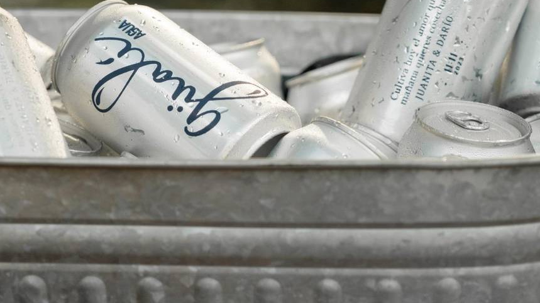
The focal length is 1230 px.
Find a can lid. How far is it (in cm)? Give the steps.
Location: (473, 123)
Endpoints: (416, 114), (530, 132)
Apparent size = sqrt((530 - 416)**2 + (132 - 114)**2) = 115 px
Physical size ~ 5.3 cm
Distance from the camera = focal length * physical size / apparent size = 1230 * 5.3 / 115 = 56.7 cm
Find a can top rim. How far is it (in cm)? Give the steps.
Location: (464, 106)
Endpoints: (416, 112), (532, 130)
Apparent size = sqrt((532 - 416)**2 + (130 - 112)**2) = 117 px
Physical size ~ 5.4 cm
Distance from the camera = focal length * physical size / apparent size = 1230 * 5.4 / 117 = 56.8 cm
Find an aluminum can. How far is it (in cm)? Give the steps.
Location: (162, 90)
Endpoints: (58, 48), (285, 133)
Apparent size = sqrt((285 - 58)**2 + (133 - 48)**2) = 242 px
Physical size ~ 11.7 cm
Distance from the camera = focal length * physical size / apparent size = 1230 * 11.7 / 242 = 59.5 cm
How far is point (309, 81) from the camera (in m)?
0.714
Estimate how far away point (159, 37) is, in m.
0.604
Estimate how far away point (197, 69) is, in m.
0.594
